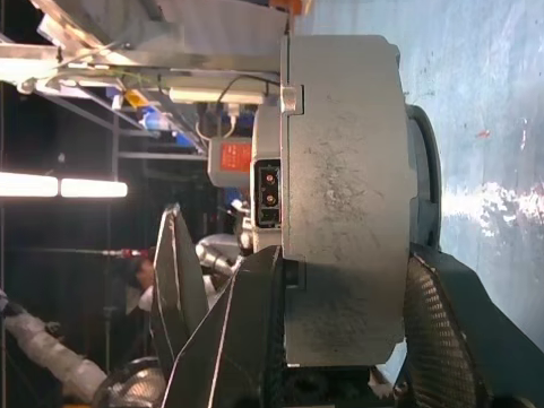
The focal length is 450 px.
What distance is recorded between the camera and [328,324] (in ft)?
0.31

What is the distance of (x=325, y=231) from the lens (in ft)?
0.30

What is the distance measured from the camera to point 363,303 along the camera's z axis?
9.3 cm

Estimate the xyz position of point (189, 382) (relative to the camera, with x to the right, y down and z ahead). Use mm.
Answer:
(-12, 25, 64)

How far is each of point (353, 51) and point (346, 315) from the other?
0.199 ft

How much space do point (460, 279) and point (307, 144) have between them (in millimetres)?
40

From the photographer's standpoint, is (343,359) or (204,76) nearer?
(343,359)

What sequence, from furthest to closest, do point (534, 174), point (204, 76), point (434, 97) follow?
point (204, 76)
point (434, 97)
point (534, 174)

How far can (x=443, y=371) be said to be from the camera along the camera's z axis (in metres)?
0.07

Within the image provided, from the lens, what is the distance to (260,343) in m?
0.07

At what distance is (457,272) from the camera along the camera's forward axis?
0.252 feet

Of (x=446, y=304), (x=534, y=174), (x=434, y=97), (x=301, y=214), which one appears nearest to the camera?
(x=446, y=304)

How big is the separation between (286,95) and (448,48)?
0.19 metres

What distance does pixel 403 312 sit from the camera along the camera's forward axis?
9.3cm

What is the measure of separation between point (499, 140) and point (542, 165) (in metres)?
0.03

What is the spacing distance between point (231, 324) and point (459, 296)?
0.121 ft

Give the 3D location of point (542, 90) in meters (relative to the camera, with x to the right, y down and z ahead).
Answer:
(0.102, -0.043, 0.164)

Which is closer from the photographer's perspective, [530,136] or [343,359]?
[343,359]

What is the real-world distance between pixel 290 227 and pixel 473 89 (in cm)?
17.1

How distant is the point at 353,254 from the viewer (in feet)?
0.30

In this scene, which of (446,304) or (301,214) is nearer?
(446,304)

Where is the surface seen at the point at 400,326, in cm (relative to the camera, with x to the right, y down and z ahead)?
(2.8, 2.6, 9.5)

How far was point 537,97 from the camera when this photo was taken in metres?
0.17
